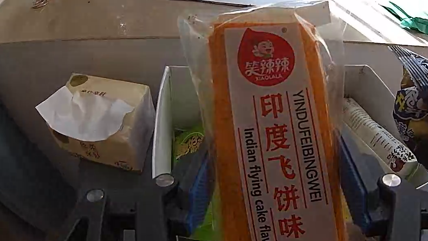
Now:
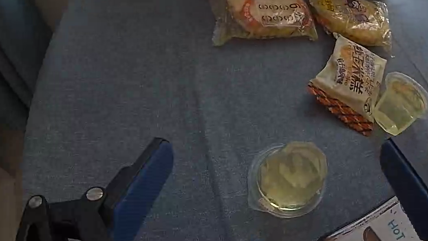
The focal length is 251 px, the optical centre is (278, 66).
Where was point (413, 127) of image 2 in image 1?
out of view
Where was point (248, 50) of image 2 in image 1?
out of view
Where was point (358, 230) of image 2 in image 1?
out of view
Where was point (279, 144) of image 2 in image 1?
out of view
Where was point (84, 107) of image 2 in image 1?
out of view
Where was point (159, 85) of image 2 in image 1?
out of view
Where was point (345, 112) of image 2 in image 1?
out of view
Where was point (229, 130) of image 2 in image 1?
out of view
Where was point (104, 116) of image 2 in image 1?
out of view
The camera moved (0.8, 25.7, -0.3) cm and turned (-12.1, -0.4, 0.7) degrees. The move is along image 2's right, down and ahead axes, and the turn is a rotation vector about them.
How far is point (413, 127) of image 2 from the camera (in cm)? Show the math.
Same point in image 1: out of view, so can't triangulate
Estimated depth ≈ 18.4 cm
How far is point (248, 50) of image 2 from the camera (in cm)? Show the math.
Same point in image 1: out of view, so can't triangulate
Estimated depth ≈ 20.3 cm
